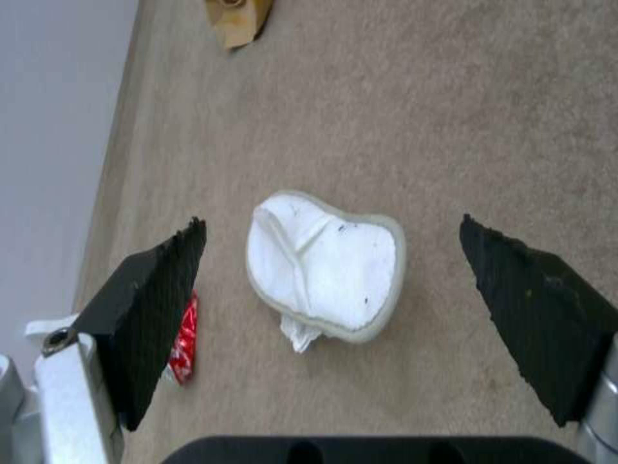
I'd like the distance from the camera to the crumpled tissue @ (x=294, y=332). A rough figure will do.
0.34 m

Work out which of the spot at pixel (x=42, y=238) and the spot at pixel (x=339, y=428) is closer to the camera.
the spot at pixel (x=339, y=428)

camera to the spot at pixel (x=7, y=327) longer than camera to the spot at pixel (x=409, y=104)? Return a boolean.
true

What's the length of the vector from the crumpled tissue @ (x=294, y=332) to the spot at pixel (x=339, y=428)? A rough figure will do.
0.08 m

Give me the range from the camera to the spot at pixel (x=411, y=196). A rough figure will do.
0.31 m

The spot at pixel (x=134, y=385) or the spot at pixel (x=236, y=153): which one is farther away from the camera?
the spot at pixel (x=236, y=153)

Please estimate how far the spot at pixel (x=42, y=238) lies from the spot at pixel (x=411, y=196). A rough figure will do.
0.94 m

